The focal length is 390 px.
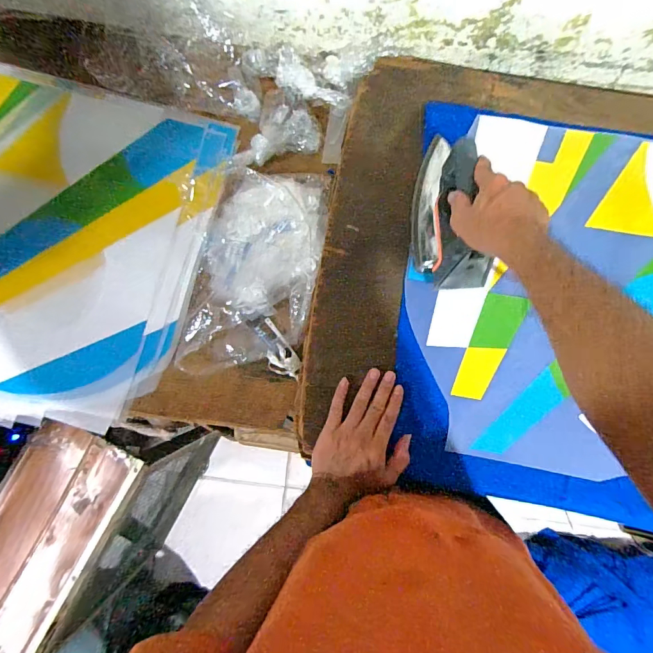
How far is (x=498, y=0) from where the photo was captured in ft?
1.695

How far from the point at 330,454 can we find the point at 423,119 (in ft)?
1.639

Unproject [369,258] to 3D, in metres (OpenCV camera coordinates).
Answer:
(0.061, -0.097, 0.553)

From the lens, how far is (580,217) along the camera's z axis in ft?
1.862

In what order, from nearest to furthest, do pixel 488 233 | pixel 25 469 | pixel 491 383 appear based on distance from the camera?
1. pixel 488 233
2. pixel 491 383
3. pixel 25 469

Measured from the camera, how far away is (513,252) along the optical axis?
0.374 meters

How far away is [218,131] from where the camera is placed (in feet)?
2.042

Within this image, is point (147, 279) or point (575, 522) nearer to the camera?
point (147, 279)

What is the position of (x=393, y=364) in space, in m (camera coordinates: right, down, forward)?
(0.092, 0.051, 0.531)

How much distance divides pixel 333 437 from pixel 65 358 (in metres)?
0.399

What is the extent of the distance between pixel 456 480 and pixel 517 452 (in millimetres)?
89

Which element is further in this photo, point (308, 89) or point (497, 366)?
point (308, 89)

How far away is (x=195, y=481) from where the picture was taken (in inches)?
52.34

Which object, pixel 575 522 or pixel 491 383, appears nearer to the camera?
pixel 491 383

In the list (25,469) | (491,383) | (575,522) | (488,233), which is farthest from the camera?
(575,522)

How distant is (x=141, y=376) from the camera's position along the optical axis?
56.9cm

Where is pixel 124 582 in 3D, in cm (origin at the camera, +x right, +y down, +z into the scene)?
(-56.3, 71.3, 108.4)

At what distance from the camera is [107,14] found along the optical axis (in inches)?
22.10

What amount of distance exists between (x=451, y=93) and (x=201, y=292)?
484 millimetres

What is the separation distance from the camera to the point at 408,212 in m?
0.562

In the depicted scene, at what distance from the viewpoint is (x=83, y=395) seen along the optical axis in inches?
21.92

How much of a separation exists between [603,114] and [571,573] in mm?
1238

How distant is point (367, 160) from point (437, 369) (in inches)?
12.53
